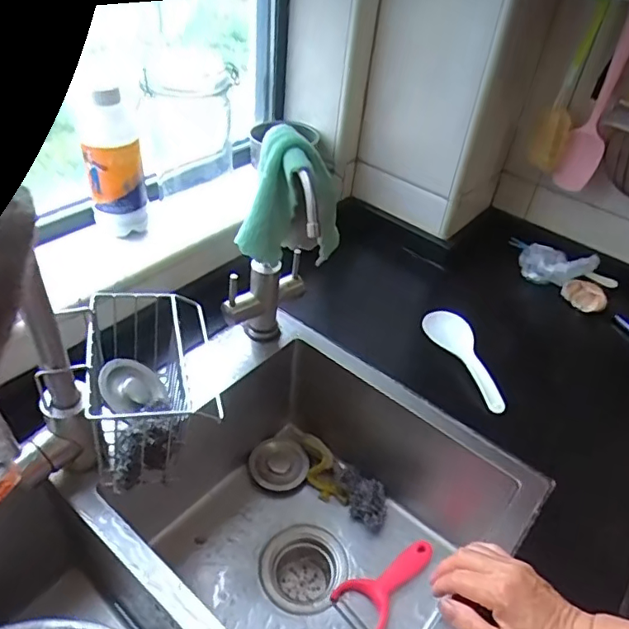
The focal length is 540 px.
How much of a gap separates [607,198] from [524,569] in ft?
1.884

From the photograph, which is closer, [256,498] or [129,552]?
[129,552]

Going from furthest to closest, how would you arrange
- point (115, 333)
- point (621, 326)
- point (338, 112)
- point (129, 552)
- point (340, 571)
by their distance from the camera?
point (338, 112), point (621, 326), point (340, 571), point (115, 333), point (129, 552)

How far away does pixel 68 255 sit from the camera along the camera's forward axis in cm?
70.5

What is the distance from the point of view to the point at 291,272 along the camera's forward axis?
2.288 feet

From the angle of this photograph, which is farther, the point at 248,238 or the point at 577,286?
the point at 577,286

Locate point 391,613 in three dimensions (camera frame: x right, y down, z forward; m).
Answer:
(0.090, 0.347, 0.631)

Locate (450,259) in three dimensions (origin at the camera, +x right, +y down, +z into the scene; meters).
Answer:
(0.214, -0.087, 0.856)

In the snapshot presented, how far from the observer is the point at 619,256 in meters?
0.845

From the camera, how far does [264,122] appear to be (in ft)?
2.977

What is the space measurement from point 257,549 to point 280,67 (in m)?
0.726

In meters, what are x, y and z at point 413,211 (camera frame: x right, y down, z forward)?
(0.165, -0.172, 0.908)

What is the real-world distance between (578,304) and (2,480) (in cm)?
77.8

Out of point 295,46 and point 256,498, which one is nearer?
point 256,498

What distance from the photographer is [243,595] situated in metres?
0.636

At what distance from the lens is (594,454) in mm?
795

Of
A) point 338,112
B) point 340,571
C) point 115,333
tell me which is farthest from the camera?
point 338,112

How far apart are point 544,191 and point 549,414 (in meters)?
0.349

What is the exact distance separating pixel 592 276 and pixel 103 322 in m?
0.719

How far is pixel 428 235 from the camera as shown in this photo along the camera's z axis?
857 millimetres

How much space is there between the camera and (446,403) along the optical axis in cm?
88.5

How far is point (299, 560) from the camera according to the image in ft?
2.344

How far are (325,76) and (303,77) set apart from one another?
4.8 cm
